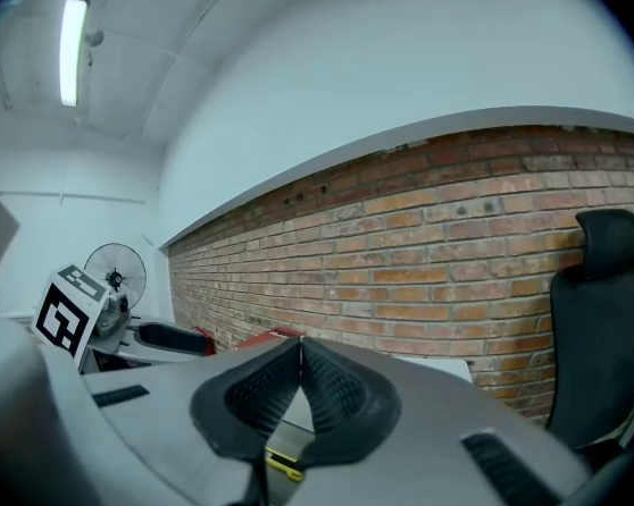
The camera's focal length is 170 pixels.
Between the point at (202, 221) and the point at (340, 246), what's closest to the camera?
the point at (340, 246)

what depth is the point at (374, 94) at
0.376 meters

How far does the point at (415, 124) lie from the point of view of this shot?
0.342 meters

